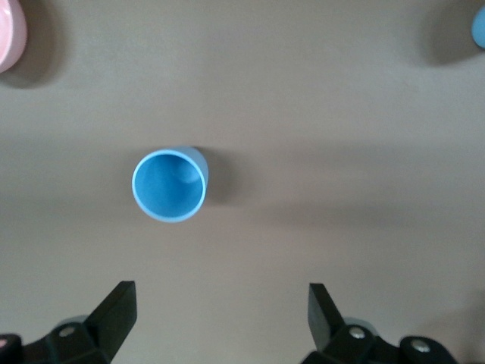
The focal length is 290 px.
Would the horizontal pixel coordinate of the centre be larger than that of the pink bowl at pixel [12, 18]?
yes
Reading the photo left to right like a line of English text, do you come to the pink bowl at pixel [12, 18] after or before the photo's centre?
before
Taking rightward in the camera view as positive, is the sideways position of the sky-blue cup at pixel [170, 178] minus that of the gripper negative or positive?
negative
